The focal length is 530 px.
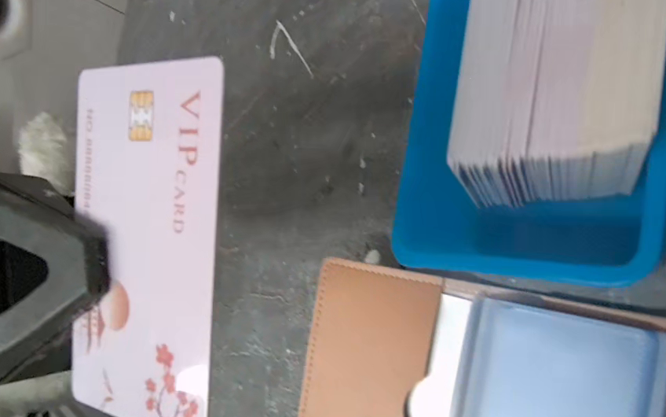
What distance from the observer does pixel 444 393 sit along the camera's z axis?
0.214 m

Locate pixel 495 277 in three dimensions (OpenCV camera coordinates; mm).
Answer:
(70, 28, 220)

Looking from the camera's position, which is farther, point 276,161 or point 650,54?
point 276,161

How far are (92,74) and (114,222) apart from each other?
36mm

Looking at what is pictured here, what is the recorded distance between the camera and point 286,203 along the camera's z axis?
34.6 cm

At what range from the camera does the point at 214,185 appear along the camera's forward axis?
122 mm

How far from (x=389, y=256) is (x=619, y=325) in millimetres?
121

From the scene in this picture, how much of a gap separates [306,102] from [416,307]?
168 millimetres

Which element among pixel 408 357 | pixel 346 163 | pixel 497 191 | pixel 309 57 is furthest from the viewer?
pixel 309 57

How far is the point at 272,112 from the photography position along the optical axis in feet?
1.245

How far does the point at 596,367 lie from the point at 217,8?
42.2 centimetres

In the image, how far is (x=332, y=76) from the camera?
0.336 meters

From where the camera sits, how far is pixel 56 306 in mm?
143

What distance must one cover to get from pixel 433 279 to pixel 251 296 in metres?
0.160

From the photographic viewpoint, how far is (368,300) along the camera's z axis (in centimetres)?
24.3

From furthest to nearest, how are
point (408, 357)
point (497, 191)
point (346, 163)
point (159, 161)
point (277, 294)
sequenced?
point (277, 294), point (346, 163), point (408, 357), point (497, 191), point (159, 161)

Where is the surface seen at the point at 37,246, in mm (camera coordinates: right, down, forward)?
(-78, 10, 147)

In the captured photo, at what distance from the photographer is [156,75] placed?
133 mm

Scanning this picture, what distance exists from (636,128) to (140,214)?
0.426ft

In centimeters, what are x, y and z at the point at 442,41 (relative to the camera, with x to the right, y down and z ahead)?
(4.4, -6.0, 21.4)

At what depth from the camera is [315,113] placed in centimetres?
34.2

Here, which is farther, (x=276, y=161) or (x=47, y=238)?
(x=276, y=161)

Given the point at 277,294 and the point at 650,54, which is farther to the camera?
the point at 277,294
